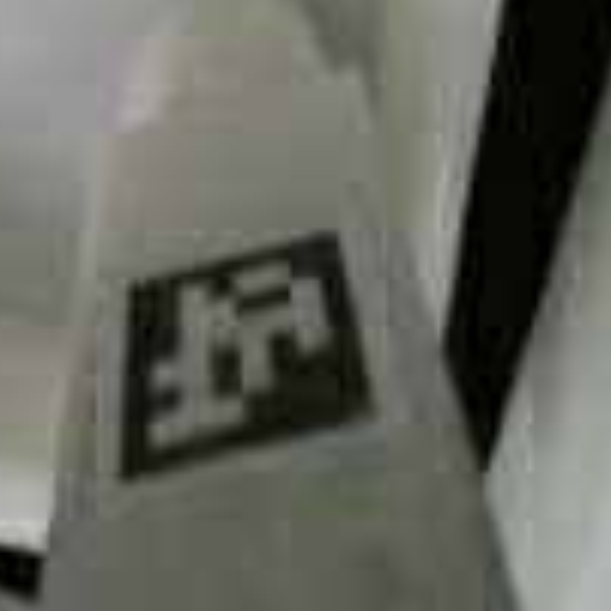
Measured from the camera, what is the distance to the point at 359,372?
0.073m

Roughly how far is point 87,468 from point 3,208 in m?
0.077

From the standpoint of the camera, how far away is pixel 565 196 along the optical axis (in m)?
0.151

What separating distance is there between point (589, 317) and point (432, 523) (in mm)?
86

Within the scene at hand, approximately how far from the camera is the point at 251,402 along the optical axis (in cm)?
7.2

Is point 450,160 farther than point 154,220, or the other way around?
point 450,160

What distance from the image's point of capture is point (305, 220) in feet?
0.289

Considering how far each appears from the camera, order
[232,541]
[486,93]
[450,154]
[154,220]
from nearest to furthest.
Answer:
[232,541] < [154,220] < [450,154] < [486,93]

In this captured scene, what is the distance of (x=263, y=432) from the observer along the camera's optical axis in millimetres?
69

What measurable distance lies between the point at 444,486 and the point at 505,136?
89 mm

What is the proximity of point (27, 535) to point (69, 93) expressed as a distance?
3.6cm

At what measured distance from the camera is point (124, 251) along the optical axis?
0.291 feet

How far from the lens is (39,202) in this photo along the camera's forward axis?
0.139 m

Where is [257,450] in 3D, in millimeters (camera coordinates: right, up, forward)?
(-3, -6, 68)

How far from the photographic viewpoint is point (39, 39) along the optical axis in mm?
133

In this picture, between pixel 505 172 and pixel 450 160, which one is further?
pixel 505 172

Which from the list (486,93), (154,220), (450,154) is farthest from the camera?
(486,93)

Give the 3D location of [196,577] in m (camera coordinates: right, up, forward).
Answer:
(-0.007, -0.010, 0.061)

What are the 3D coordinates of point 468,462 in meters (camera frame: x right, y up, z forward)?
(0.011, -0.006, 0.065)

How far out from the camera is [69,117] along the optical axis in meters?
0.136

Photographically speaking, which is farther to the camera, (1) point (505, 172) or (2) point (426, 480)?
(1) point (505, 172)

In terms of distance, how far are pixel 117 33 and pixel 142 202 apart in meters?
0.044
